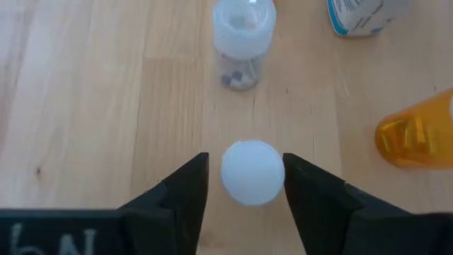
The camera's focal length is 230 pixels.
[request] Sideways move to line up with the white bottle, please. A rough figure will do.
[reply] 80 mm right
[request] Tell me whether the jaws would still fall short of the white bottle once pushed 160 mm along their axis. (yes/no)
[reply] No
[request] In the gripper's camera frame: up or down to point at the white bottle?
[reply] Up
